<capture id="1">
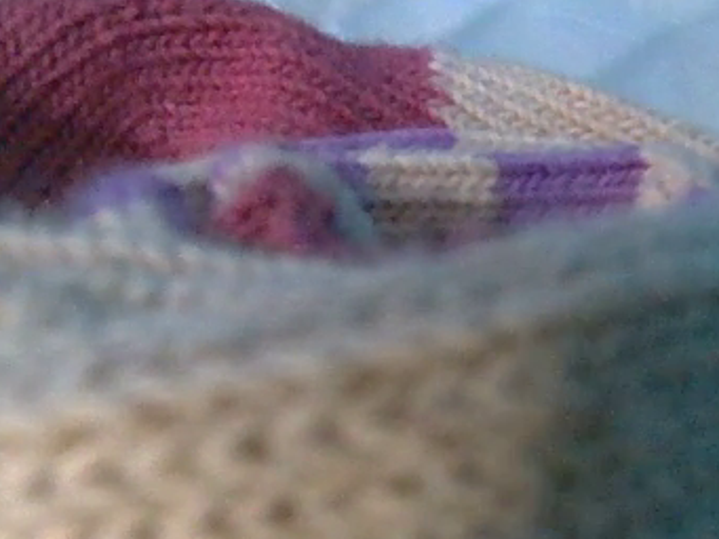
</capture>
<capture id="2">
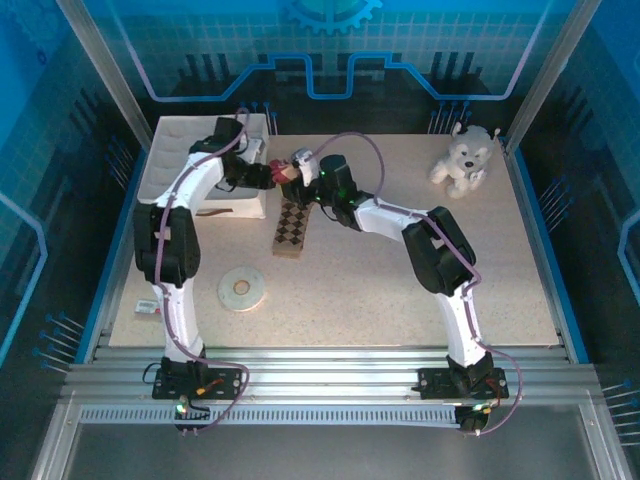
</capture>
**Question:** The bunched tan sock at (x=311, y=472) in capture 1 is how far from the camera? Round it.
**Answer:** The depth is 4cm.

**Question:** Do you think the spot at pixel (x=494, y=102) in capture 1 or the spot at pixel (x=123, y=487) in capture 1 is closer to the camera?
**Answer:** It's the spot at pixel (x=123, y=487) in capture 1.

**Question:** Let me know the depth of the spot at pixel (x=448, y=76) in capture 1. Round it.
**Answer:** Its depth is about 6cm.

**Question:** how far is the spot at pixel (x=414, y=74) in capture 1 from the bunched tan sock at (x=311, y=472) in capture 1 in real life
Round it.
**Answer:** They're about 3cm apart.

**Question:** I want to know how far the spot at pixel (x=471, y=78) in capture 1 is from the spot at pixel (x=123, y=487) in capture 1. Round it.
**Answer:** Looks like 4cm.

